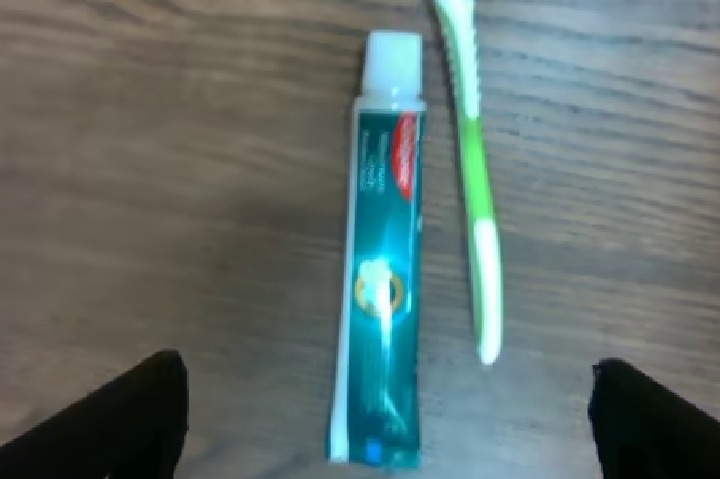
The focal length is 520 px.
Please say if the green toothbrush seen at (x=463, y=116) is on the left or right of the tool.
right

What is the remaining forward travel for the fingers to reach the teal toothpaste tube seen at (x=379, y=248), in centimeters? No need to be exact. Just the number.
6

how far forward along the approach axis is the green toothbrush seen at (x=463, y=116) relative to the finger tips
Report lengths in centimeters. No need to be exact. Just the number.
8

Is the closest approach of the TCP's axis to the teal toothpaste tube seen at (x=379, y=248) within 2 cm? (yes/no)
yes

